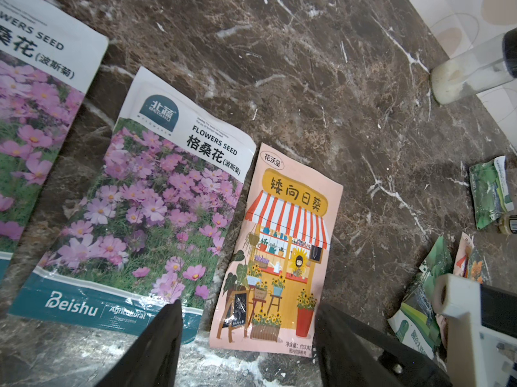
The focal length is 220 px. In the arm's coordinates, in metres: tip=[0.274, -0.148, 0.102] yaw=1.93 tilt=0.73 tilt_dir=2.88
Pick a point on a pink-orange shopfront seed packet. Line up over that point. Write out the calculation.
Pink-orange shopfront seed packet: at (270, 294)
Spot straight below the gripper: (195, 273)
Gap right in the image ≈ 0.072 m
Gap up in the image ≈ -0.026 m
Image right, in the arm's axes = (cos(yaw), sin(yaw)) = (cos(1.93), sin(1.93)) = (-0.352, 0.936)
Image up, in the arm's axes = (-sin(yaw), cos(yaw)) = (-0.936, -0.352)
Move = gap right · image right + gap up · image up = 0.072 · (-0.352, 0.936) + (-0.026) · (-0.936, -0.352) = (-0.001, 0.077) m
New position = tip + move = (0.274, -0.148) + (-0.001, 0.077) = (0.273, -0.071) m
Length of the move = √((-0.001)² + 0.077²) = 0.077 m
Lined up to begin with (within 0.02 m)? 0.077 ≥ 0.02, so no
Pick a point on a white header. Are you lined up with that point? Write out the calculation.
White header: at (26, 28)
Spot straight below the gripper: (195, 273)
Gap right in the image ≈ -0.108 m
Gap up in the image ≈ 0.150 m
Image right, in the arm's axes = (cos(yaw), sin(yaw)) = (cos(1.93), sin(1.93)) = (-0.352, 0.936)
Image up, in the arm's axes = (-sin(yaw), cos(yaw)) = (-0.936, -0.352)
Move = gap right · image right + gap up · image up = -0.108 · (-0.352, 0.936) + 0.150 · (-0.936, -0.352) = (-0.102, -0.154) m
New position = tip + move = (0.274, -0.148) + (-0.102, -0.154) = (0.172, -0.302) m
Length of the move = √((-0.102)² + (-0.154)²) = 0.185 m
Lined up (within 0.02 m)? 0.185 ≥ 0.02, so no
